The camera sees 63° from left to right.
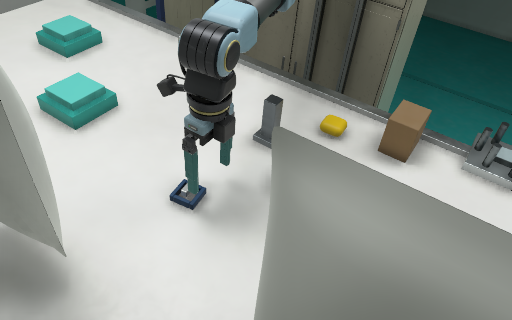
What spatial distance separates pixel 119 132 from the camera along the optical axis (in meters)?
0.900

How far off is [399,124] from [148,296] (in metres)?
0.575

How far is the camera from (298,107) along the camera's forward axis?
1016mm

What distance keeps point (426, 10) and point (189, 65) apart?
3.625m

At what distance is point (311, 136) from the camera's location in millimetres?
937

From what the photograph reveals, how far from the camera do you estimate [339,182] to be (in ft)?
0.765

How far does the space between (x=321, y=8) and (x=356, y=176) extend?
4.325 ft

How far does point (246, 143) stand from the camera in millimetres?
903

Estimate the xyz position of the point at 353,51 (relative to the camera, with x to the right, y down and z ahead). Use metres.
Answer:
(0.341, -0.379, 1.460)

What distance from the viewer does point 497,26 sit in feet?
11.115

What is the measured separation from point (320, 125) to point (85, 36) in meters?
0.684

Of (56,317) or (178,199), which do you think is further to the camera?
(178,199)

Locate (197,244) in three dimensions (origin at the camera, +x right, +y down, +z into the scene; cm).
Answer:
(-9.8, 14.2, 70.2)

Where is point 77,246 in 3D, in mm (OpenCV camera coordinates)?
(-292, 141, 683)

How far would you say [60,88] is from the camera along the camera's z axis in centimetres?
91.0

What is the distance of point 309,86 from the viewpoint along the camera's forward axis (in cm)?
106.1

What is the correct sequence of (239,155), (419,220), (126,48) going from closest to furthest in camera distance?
(419,220) < (239,155) < (126,48)

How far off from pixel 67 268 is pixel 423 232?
595 mm

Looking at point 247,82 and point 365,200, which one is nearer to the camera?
point 365,200

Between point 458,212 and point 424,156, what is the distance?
75.6cm

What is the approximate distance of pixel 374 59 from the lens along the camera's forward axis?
1441 millimetres

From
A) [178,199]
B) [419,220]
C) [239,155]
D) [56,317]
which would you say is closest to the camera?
[419,220]
